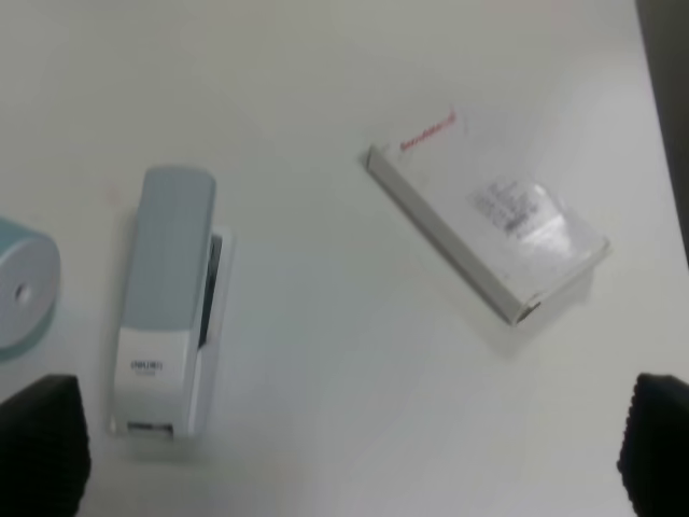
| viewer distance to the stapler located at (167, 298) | 0.34 m |
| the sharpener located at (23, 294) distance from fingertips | 0.28 m |
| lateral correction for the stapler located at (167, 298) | Left |
